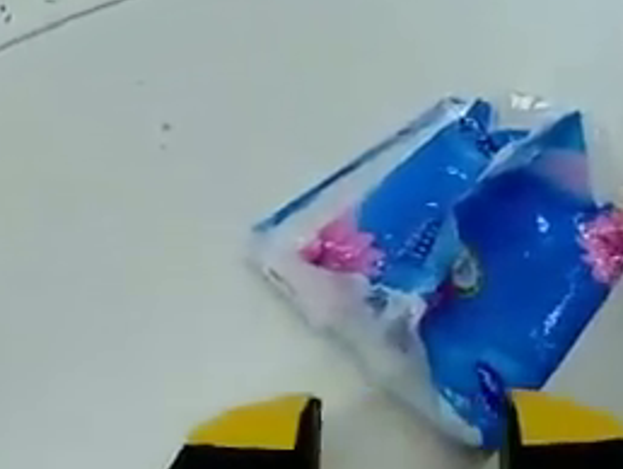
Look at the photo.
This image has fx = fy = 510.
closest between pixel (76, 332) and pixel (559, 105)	Pixel (76, 332).
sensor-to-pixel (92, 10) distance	242 mm.
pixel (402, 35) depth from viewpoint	265 mm.
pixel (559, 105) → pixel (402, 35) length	98 mm.
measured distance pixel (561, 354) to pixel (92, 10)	279 mm.
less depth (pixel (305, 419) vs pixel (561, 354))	Pixel (305, 419).
